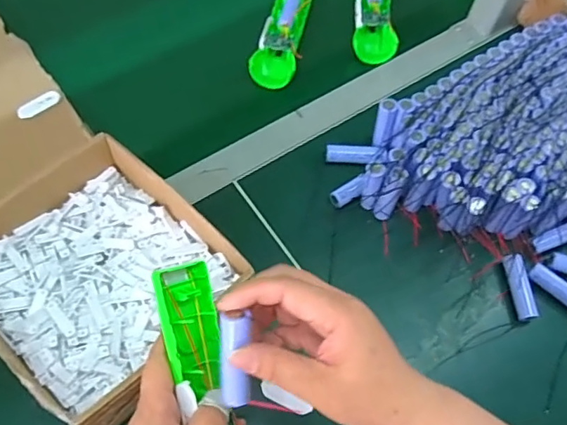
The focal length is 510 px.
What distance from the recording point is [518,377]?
1.566 feet

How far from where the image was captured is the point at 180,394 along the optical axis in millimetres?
333

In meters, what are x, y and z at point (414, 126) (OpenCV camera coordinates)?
(0.131, -0.084, 0.529)

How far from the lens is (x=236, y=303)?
1.002 feet

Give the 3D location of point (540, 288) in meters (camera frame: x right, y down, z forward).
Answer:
(0.259, 0.078, 0.515)

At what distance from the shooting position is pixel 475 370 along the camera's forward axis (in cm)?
47.8

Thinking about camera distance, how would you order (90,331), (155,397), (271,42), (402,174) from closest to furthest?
(155,397)
(90,331)
(402,174)
(271,42)

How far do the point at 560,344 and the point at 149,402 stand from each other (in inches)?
15.77

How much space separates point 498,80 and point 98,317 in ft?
1.542

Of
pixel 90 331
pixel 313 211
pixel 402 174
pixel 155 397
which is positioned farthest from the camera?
pixel 313 211

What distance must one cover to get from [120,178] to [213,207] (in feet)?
0.325

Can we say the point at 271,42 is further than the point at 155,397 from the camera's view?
Yes

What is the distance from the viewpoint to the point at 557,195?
1.618ft

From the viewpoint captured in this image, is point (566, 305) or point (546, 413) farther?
point (566, 305)

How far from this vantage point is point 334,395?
0.292 meters

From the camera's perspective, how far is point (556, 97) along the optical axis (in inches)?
21.79

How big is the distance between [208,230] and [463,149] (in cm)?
26.3

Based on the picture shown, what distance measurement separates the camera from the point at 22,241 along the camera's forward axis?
18.63 inches

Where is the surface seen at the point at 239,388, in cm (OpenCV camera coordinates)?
(-2.9, 11.4, 32.0)

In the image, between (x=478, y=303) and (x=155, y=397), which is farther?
(x=478, y=303)

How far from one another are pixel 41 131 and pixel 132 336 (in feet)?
0.944

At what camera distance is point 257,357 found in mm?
297

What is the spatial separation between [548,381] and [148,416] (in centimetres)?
37.8
